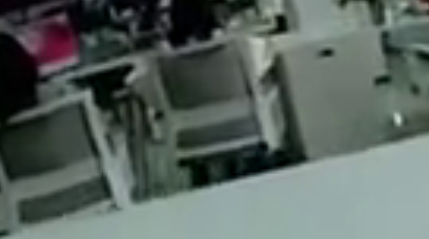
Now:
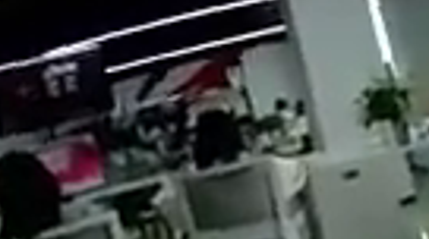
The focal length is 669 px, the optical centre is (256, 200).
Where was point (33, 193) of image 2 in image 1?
[10, 75]
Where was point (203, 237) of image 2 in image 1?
[176, 116]
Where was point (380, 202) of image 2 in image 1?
[353, 80]
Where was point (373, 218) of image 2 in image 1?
[347, 94]
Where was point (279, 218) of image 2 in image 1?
[252, 96]
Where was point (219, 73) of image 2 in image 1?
out of view
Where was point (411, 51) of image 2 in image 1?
out of view
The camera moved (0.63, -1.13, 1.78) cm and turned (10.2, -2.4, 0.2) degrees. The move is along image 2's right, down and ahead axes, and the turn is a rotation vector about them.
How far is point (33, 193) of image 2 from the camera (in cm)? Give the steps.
In image 1: (10, 75)
Lens distortion: too large to triangulate
Depth by eye ~ 241.7 cm
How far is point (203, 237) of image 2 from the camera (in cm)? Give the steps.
In image 1: (176, 116)
Lens distortion: small
Corrected for the turn = (176, 116) rotated by (-10.2, 2.4, -0.2) degrees = (205, 236)
Shift in x = 205 - 203 = 2 px, too small to triangulate
Depth by eye ~ 297.7 cm
